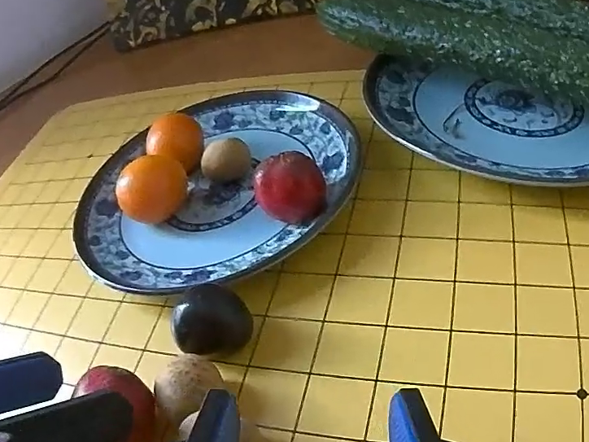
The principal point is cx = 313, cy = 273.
**I need the 3D location of the red apple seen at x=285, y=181 in the camera's coordinate frame (x right, y down, z forward). What is it in metres?**
(-0.013, -0.037, 0.197)

